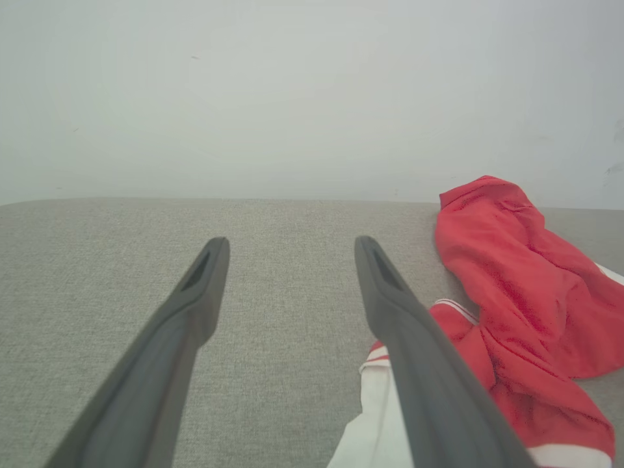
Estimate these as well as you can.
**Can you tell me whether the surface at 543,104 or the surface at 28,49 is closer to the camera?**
the surface at 28,49

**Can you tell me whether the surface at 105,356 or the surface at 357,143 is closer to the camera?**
the surface at 105,356

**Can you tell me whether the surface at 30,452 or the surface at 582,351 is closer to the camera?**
the surface at 30,452

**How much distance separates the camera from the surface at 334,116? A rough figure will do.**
~54 cm

